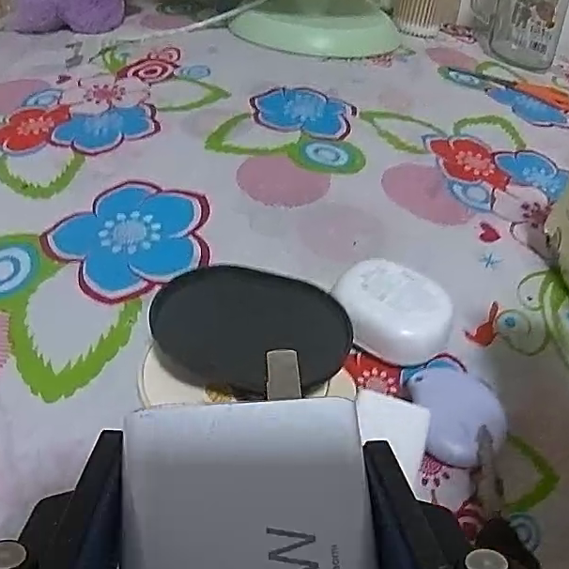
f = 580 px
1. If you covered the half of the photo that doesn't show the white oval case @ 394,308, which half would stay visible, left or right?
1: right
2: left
1
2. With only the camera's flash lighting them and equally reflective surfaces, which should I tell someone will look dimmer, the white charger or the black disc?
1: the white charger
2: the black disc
2
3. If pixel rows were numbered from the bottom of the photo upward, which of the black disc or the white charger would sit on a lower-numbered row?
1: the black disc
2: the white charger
2
